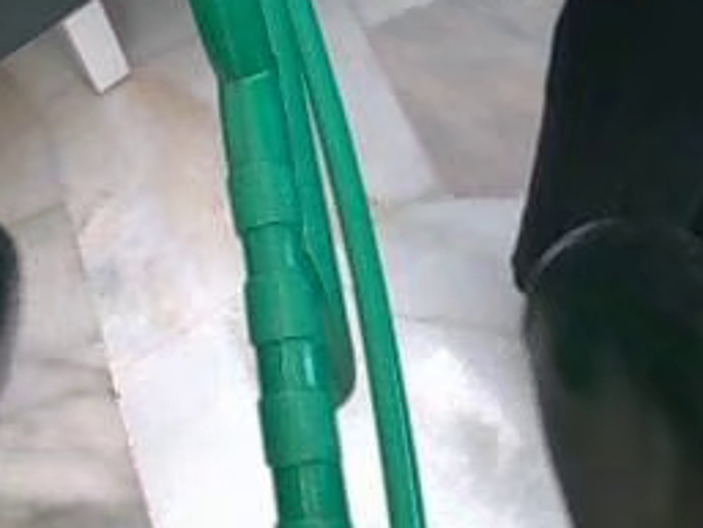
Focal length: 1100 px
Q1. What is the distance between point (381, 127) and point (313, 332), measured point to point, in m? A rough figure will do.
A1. They're about 0.88 metres apart.

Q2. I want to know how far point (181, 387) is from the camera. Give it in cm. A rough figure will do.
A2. It's roughly 89 centimetres from the lens.

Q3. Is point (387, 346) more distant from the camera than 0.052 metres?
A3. yes

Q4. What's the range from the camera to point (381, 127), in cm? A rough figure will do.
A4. Approximately 97 centimetres.

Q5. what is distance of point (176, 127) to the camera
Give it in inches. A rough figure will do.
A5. 39 inches, roughly.

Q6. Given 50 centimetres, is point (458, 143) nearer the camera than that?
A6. no

